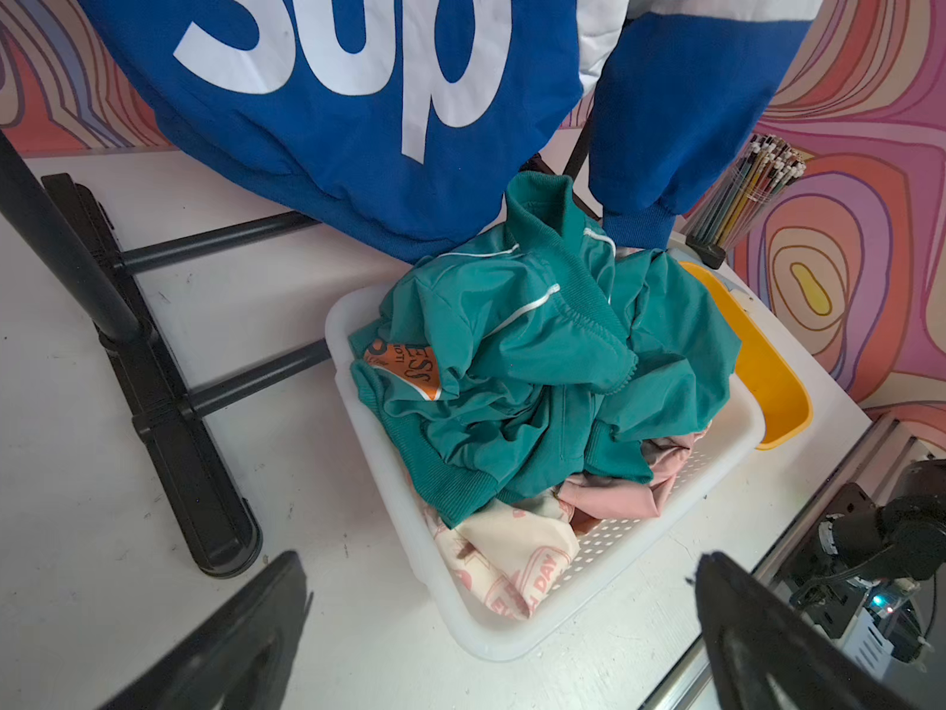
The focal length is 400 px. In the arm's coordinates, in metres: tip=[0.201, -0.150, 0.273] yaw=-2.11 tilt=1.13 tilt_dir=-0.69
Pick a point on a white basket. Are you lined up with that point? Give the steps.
White basket: at (499, 639)
Where the gripper would land if lowered vertically: (387, 634)
Gap right in the image ≈ 0.052 m
Gap up in the image ≈ -0.006 m
Image right, in the arm's axes = (cos(yaw), sin(yaw)) = (cos(-2.11), sin(-2.11)) = (-0.513, -0.858)
Image up, in the arm's axes = (-sin(yaw), cos(yaw)) = (0.858, -0.513)
Move = gap right * image right + gap up * image up = 0.052 * (-0.513, -0.858) + (-0.006) * (0.858, -0.513) = (-0.032, -0.042) m
Target = tip + move = (0.201, -0.150) + (-0.032, -0.042) = (0.169, -0.192) m
Distance to move = sqrt((-0.032)^2 + (-0.042)^2) = 0.053 m
Lined up (within 0.02 m)? 0.053 >= 0.02, so no
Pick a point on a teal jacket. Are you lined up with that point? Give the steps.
Teal jacket: at (543, 353)
Where the gripper would land if lowered vertically: (387, 634)
Gap right in the image ≈ 0.060 m
Gap up in the image ≈ 0.134 m
Image right, in the arm's axes = (cos(yaw), sin(yaw)) = (cos(-2.11), sin(-2.11)) = (-0.513, -0.858)
Image up, in the arm's axes = (-sin(yaw), cos(yaw)) = (0.858, -0.513)
Move = gap right * image right + gap up * image up = 0.060 * (-0.513, -0.858) + 0.134 * (0.858, -0.513) = (0.084, -0.120) m
Target = tip + move = (0.201, -0.150) + (0.084, -0.120) = (0.285, -0.270) m
Distance to move = sqrt(0.084^2 + (-0.120)^2) = 0.146 m
Lined up (within 0.02 m)? 0.146 >= 0.02, so no
